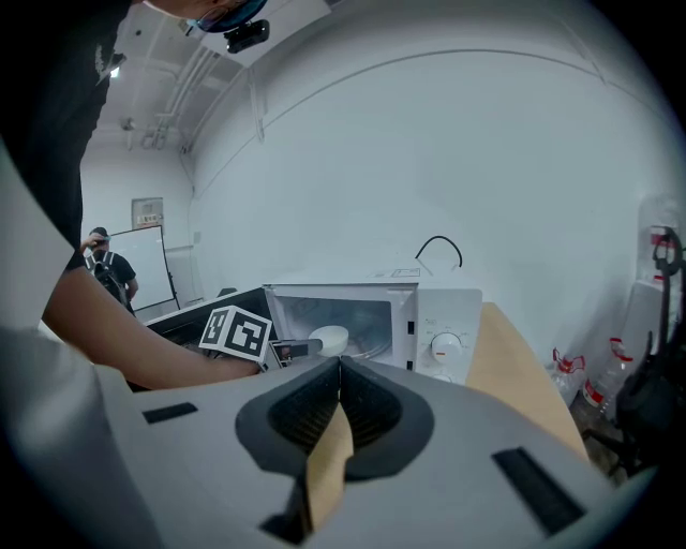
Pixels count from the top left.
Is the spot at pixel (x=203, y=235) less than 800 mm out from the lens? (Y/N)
N
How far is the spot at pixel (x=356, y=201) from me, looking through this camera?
753 mm
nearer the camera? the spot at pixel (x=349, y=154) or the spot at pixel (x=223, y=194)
the spot at pixel (x=349, y=154)
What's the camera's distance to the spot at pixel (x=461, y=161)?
508 mm
